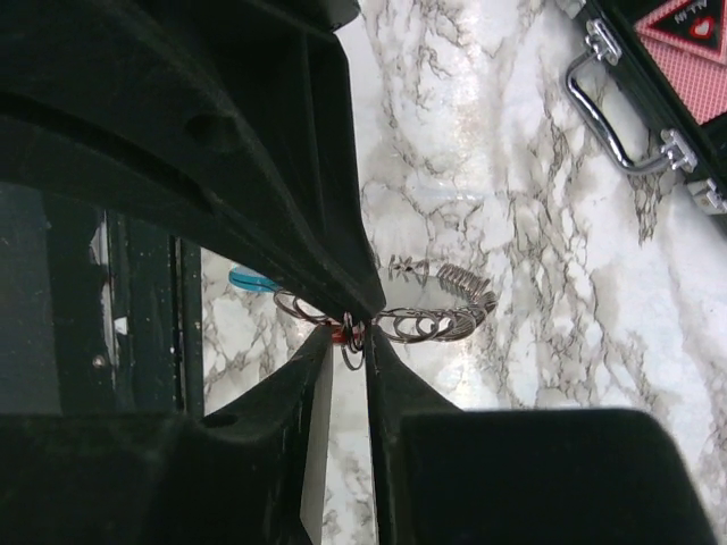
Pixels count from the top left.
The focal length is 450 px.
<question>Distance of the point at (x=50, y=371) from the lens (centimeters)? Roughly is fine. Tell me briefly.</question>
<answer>Looks like 44 centimeters.</answer>
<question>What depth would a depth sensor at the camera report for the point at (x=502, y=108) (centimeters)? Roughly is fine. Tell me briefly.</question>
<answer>It's about 36 centimeters away.</answer>
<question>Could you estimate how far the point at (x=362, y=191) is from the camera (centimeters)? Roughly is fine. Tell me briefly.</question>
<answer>Depth: 38 centimeters.</answer>
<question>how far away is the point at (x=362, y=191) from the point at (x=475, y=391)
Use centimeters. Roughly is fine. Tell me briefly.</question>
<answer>Just about 20 centimeters.</answer>
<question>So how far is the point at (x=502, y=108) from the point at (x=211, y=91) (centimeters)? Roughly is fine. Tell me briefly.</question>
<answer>Estimated: 34 centimeters.</answer>
